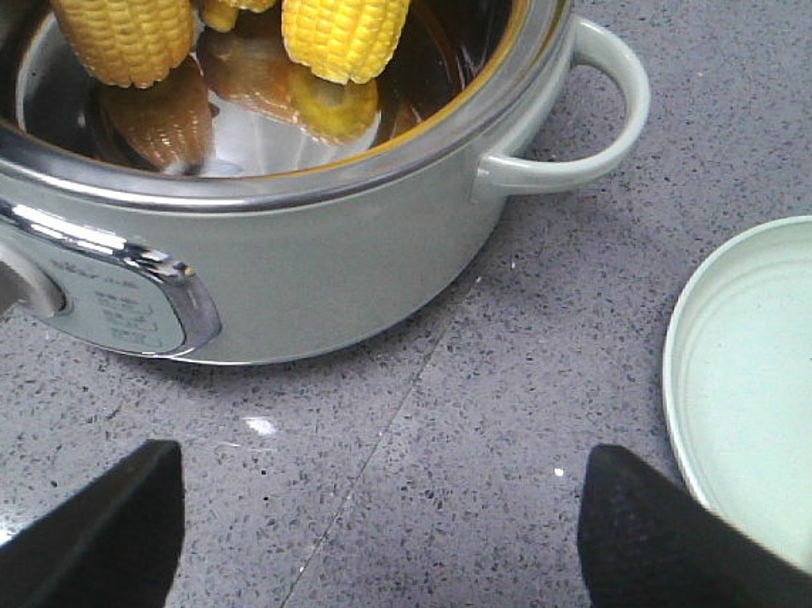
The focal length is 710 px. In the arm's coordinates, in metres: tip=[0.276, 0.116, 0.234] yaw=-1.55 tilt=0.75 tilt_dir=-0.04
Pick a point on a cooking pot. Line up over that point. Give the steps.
Cooking pot: pixel (226, 256)
Spot straight below the gripper: (355, 554)
Offset right in the picture ≈ -0.043 m
Offset up in the picture ≈ 0.077 m
Picture right, in the arm's axes = (cos(yaw), sin(yaw)) = (cos(-1.55), sin(-1.55)) = (0.021, -1.000)
Picture up, in the arm's axes = (-sin(yaw), cos(yaw)) = (1.000, 0.021)
Move = offset right × picture right + offset up × picture up = -0.043 × (0.021, -1.000) + 0.077 × (1.000, 0.021) = (0.076, 0.045) m
Goal = tip + move = (0.276, 0.116) + (0.076, 0.045) = (0.352, 0.161) m
Length of the move = √(0.076² + 0.045²) = 0.088 m
Lined up already (within 0.02 m)? 0.088 ≥ 0.02, so no
